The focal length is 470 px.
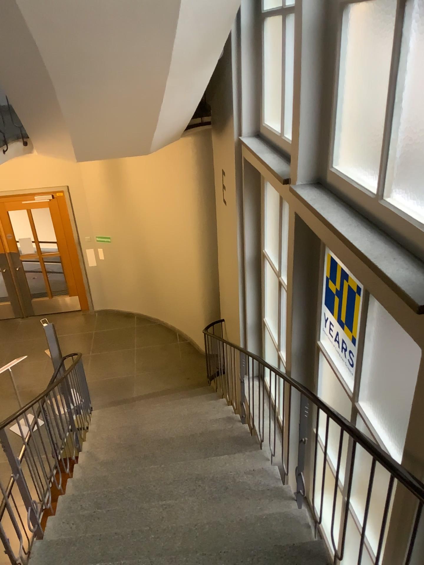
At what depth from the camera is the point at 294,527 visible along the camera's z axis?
2656 millimetres

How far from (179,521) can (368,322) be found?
167cm

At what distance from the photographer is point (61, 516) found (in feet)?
9.95

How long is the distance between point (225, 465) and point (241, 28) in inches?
145

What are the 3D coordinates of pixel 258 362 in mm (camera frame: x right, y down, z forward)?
(416, 753, 4105)

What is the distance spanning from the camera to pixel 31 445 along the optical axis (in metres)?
3.02

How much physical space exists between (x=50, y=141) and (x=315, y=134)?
8.65 feet

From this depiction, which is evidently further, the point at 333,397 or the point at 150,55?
the point at 333,397

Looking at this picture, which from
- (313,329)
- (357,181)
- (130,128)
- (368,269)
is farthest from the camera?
(130,128)

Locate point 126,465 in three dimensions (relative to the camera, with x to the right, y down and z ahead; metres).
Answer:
(-0.70, 1.56, 3.84)

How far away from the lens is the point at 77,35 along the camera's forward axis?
250 centimetres

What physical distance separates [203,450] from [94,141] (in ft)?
9.67

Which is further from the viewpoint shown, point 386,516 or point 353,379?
point 353,379

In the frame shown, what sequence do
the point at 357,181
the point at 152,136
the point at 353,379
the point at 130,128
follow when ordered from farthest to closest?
the point at 152,136 > the point at 130,128 > the point at 353,379 > the point at 357,181

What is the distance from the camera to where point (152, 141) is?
4594 millimetres

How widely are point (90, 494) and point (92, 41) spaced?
296 cm

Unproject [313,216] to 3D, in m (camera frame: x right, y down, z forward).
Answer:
(0.56, -0.33, 2.57)

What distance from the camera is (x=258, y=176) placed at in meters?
4.45

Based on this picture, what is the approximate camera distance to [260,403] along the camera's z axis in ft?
13.2

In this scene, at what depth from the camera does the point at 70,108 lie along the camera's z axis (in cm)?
343

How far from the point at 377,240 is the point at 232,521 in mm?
1897

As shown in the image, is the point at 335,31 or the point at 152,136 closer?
the point at 335,31

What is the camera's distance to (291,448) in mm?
3154
